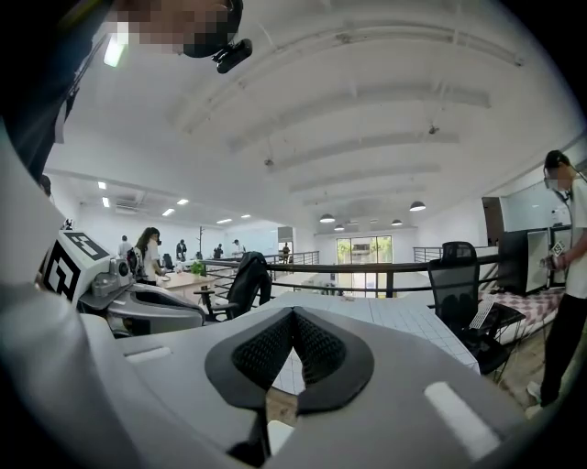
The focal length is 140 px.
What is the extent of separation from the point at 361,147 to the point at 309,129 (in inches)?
50.54

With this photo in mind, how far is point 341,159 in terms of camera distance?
10.395ft

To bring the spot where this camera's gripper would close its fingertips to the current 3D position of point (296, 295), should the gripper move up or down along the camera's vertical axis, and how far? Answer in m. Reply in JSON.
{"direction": "down", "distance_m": 0.487}

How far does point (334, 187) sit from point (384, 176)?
1.598m

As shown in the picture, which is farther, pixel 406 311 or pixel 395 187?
pixel 395 187

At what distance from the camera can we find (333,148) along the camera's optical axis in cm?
285.4

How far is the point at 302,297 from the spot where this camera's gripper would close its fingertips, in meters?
1.163

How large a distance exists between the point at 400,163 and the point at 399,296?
12.505 ft

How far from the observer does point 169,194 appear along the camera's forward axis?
193.3 cm

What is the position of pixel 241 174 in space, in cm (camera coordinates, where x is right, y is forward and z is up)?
(-128.1, 306.8, 152.4)

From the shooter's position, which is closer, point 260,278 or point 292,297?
point 292,297

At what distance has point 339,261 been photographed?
5836 mm

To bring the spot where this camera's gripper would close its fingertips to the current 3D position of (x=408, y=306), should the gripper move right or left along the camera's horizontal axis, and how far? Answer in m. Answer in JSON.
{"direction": "right", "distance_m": 0.784}

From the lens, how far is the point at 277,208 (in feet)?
14.253

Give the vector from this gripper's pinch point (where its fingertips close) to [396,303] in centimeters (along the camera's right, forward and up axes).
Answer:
(74.2, 70.0, -42.6)

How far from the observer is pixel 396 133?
2133mm

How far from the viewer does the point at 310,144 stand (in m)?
2.715

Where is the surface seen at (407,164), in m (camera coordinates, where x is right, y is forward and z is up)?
(3.135, 2.940, 2.023)

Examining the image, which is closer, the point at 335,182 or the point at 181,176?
the point at 181,176

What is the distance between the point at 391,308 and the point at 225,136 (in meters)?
3.420

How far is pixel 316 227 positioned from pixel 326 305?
550.9 centimetres

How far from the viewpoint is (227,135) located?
83.84 inches

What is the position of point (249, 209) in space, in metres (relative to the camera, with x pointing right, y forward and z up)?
(-1.180, 3.451, 0.725)

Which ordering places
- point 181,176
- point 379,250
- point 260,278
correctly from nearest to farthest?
point 260,278 → point 181,176 → point 379,250

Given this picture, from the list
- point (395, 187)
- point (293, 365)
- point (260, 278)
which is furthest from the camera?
point (395, 187)

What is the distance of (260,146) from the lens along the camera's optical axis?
2612mm

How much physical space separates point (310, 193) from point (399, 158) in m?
2.941
